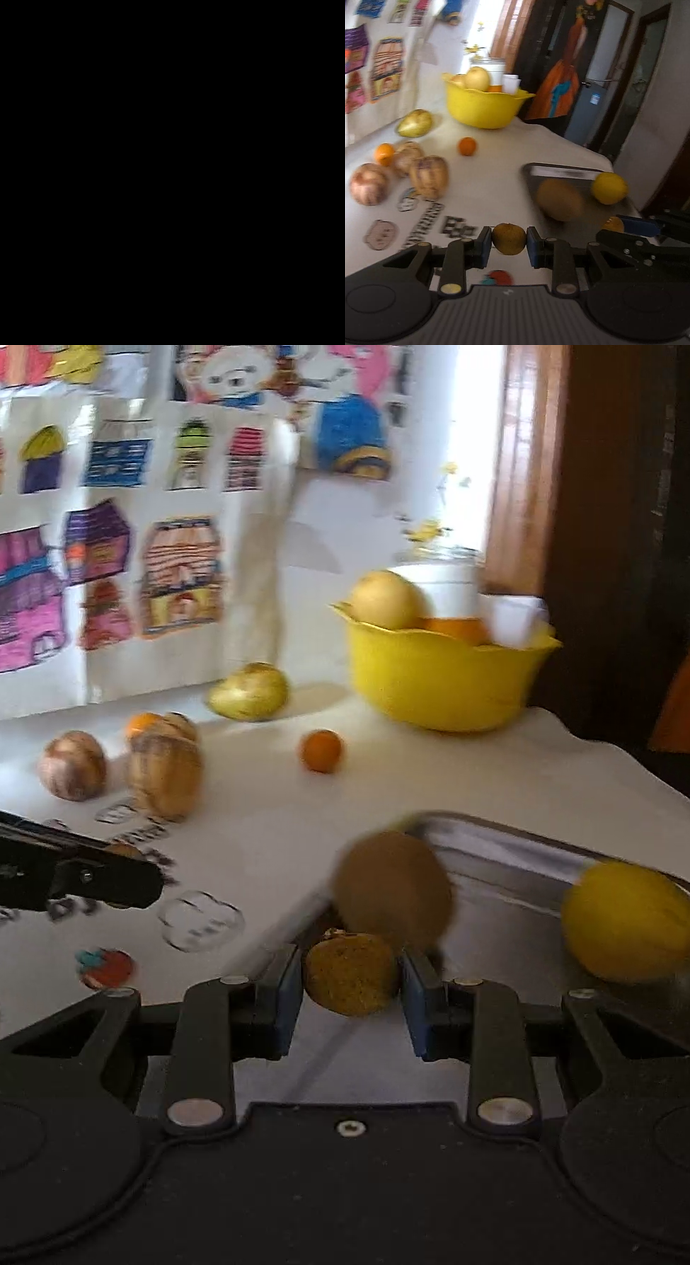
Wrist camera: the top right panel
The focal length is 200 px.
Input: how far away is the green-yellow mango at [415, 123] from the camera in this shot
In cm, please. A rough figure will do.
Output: ~31 cm
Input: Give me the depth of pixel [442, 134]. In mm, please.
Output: ~368 mm
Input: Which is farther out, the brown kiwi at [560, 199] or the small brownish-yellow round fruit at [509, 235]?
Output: The brown kiwi
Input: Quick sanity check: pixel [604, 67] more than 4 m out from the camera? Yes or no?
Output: No
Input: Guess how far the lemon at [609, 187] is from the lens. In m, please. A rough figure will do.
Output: ~0.29 m
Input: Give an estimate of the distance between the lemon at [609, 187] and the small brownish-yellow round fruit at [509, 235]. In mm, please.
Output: ~215 mm
